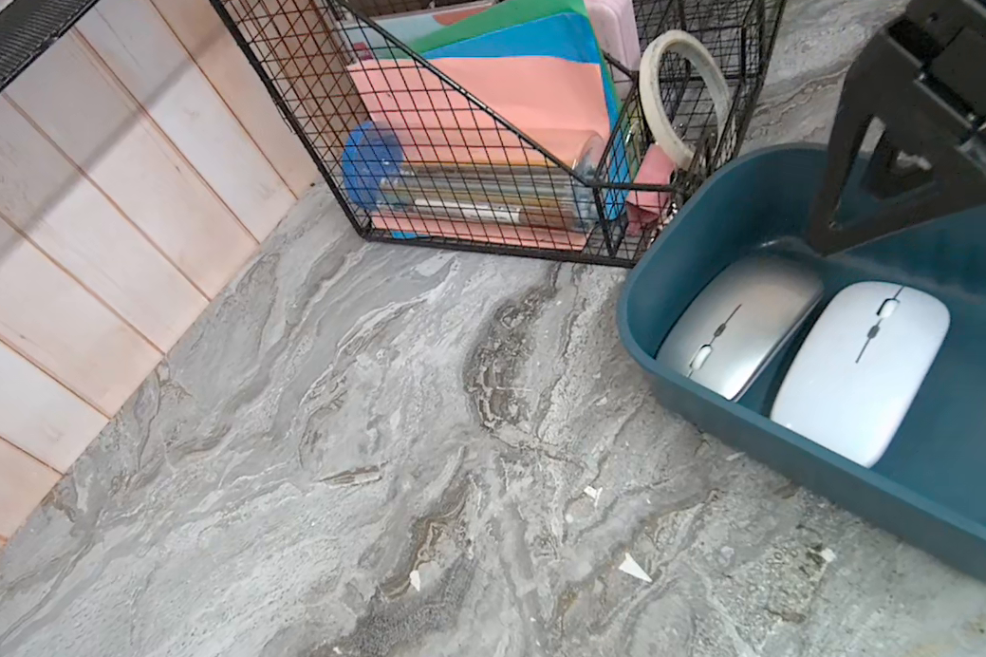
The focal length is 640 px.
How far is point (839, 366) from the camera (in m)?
0.328
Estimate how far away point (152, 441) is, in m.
0.547
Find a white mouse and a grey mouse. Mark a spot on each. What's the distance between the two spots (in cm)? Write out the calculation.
White mouse: at (868, 350), depth: about 32.6 cm
Grey mouse: at (754, 303), depth: about 36.5 cm
Offset in the image plane: about 4.9 cm
Depth offset = 36.5 - 32.6 = 3.9 cm
Distance = sqrt(offset in the image plane^2 + depth offset^2) = sqrt(4.9^2 + 3.9^2) = 6.3 cm
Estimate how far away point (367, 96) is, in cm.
52.6
